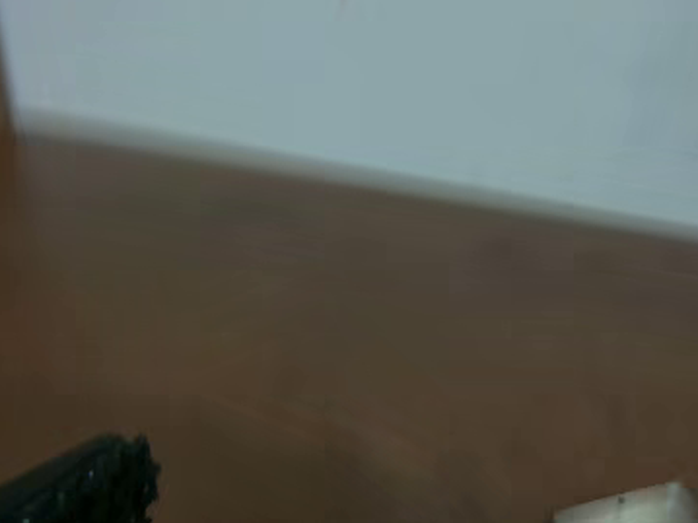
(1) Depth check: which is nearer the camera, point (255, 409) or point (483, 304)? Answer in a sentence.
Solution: When point (255, 409) and point (483, 304) are compared by distance to the camera, the closer is point (255, 409).
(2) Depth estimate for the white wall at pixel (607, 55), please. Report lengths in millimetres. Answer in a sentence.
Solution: The distance from the camera to the white wall at pixel (607, 55) comes out to 515 mm.
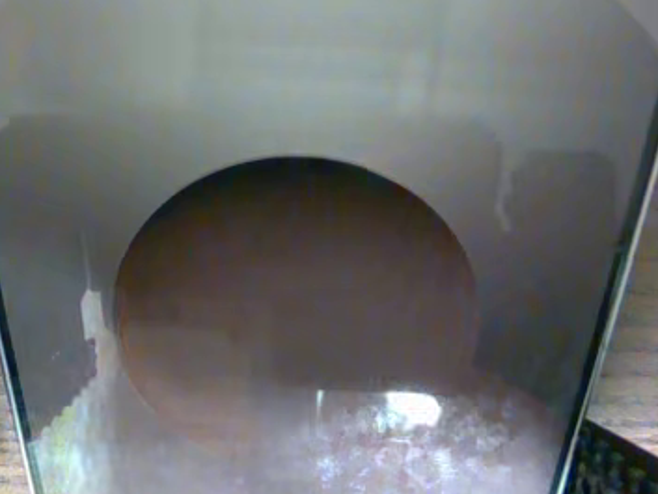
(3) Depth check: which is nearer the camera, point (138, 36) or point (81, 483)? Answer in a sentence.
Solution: When point (138, 36) and point (81, 483) are compared by distance to the camera, the closer is point (138, 36).
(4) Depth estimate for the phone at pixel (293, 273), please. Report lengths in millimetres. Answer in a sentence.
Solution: The distance from the camera to the phone at pixel (293, 273) comes out to 77 mm.
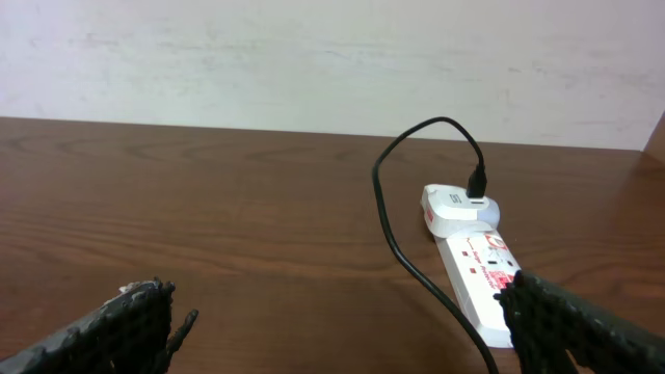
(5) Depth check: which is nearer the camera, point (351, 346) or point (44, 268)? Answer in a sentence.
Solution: When point (351, 346) and point (44, 268) are compared by distance to the camera, the closer is point (351, 346).
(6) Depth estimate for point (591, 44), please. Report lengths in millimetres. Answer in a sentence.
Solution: The distance from the camera to point (591, 44) comes out to 530 mm.
